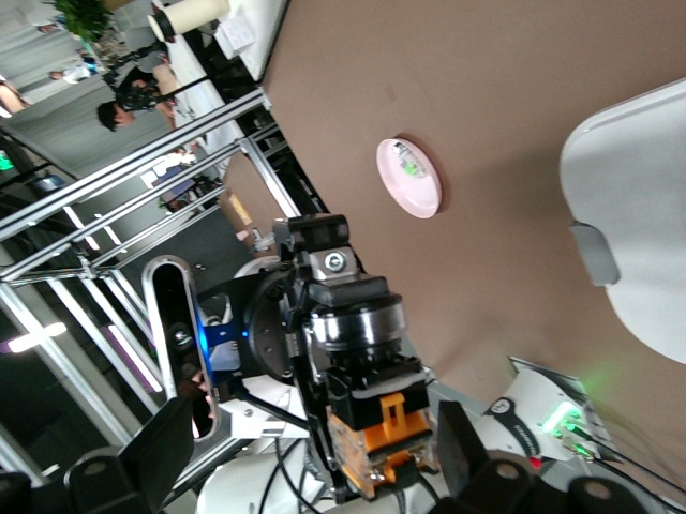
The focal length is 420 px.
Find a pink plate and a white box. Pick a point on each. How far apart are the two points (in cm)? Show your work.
Pink plate: at (409, 178), depth ~ 86.1 cm
White box: at (631, 214), depth ~ 32.5 cm
Gap in the image plane ~ 16.2 cm
Depth gap = 86.1 - 32.5 = 53.6 cm
Distance = sqrt(gap in the image plane**2 + depth gap**2) = sqrt(16.2**2 + 53.6**2) = 56.0 cm
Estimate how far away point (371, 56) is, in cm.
76.1
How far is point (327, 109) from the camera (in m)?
1.031
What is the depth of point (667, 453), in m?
0.698
